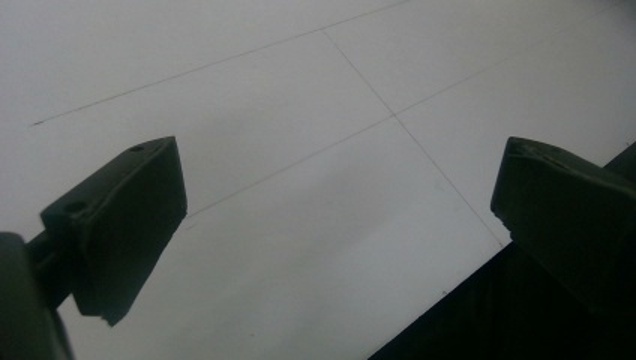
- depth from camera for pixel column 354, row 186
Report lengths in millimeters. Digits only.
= 194
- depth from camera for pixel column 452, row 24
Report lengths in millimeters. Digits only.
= 276
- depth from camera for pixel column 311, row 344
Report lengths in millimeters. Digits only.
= 152
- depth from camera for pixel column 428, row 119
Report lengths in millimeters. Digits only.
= 226
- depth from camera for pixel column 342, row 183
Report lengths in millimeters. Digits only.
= 194
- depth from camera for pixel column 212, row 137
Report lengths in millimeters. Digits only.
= 194
